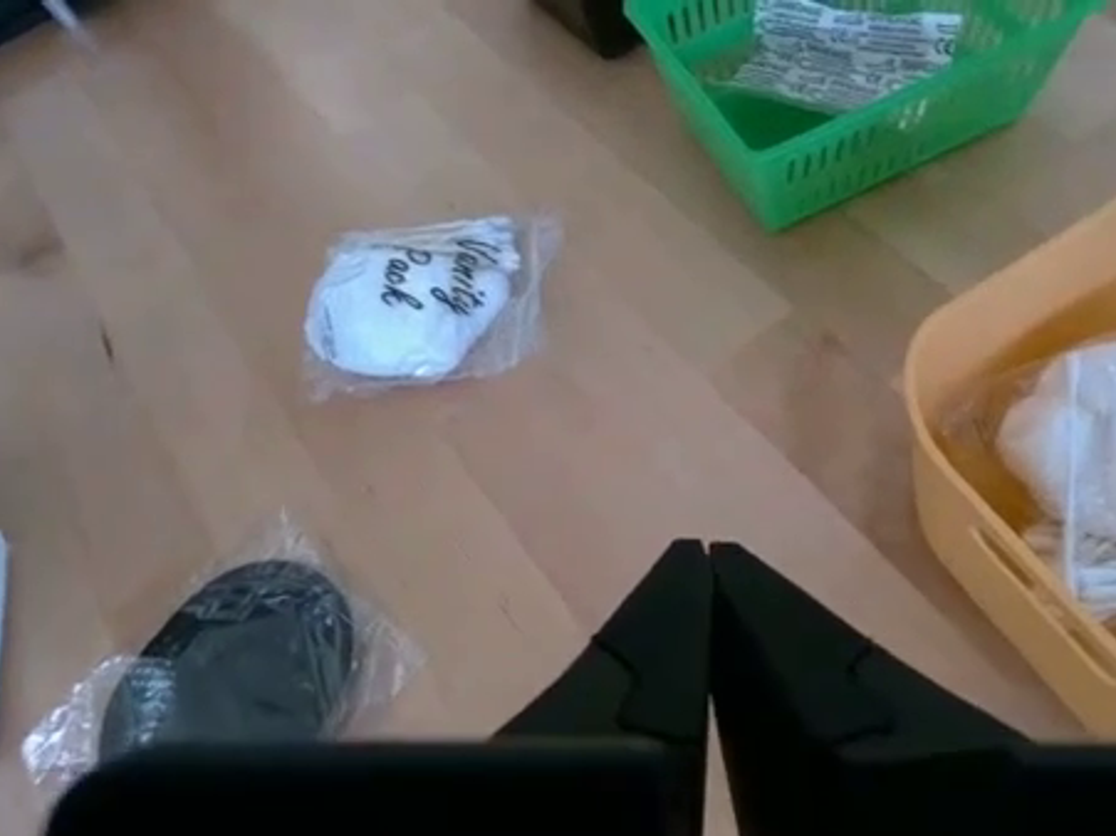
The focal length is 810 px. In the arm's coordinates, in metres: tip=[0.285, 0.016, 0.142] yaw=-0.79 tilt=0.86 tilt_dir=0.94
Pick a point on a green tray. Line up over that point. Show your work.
Green tray: at (802, 159)
Spot straight below the gripper: (767, 740)
Gap right in the image ~ 0.030 m
Gap up in the image ~ 0.196 m
Image right, in the arm's axes = (cos(yaw), sin(yaw)) = (cos(-0.79), sin(-0.79)) = (0.704, -0.710)
Image up, in the arm's axes = (-sin(yaw), cos(yaw)) = (0.710, 0.704)
Move = gap right * image right + gap up * image up = 0.030 * (0.704, -0.710) + 0.196 * (0.710, 0.704) = (0.160, 0.117) m
Target = tip + move = (0.285, 0.016) + (0.160, 0.117) = (0.445, 0.133) m
Length of the move = sqrt(0.160**2 + 0.117**2) = 0.198 m
Already lined up (within 0.02 m)? 0.198 >= 0.02, so no
